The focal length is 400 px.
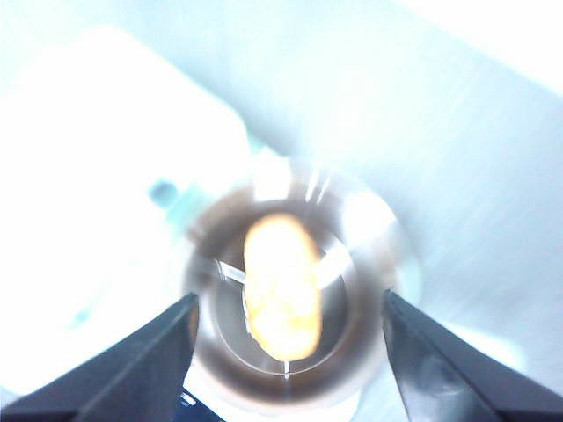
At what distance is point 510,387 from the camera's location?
0.235 ft

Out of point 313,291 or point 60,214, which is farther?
point 60,214

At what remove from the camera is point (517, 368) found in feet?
1.23

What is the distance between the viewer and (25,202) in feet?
1.00

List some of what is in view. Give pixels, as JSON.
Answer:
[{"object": "pot", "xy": [369, 325]}]

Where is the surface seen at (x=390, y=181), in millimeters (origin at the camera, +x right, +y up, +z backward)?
(107, 30, -419)

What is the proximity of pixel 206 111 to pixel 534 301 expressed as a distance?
360 millimetres

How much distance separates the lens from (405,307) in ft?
0.35

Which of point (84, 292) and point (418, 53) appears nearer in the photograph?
point (84, 292)

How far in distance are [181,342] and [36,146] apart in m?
0.28

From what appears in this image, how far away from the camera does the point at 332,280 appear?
1.038 ft

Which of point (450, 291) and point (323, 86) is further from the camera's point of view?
point (323, 86)

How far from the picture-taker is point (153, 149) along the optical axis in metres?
0.32

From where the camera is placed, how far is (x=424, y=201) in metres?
0.41

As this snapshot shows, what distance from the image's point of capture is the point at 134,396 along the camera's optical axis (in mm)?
81

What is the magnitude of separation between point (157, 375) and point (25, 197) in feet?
0.91

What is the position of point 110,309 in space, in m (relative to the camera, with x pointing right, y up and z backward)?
(-0.130, -0.073, -0.292)

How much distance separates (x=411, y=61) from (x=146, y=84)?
0.29 metres
